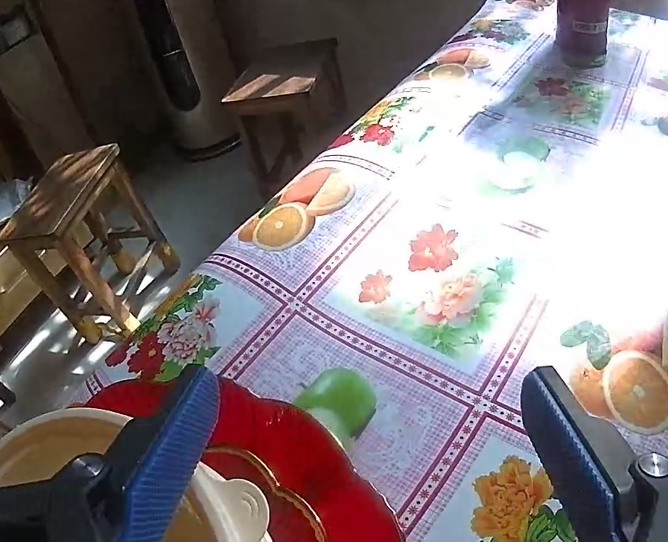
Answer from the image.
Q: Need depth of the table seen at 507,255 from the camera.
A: Depth: 27.1 cm.
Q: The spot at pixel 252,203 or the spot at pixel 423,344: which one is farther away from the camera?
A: It's the spot at pixel 252,203.
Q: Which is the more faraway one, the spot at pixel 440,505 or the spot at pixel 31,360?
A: It's the spot at pixel 31,360.
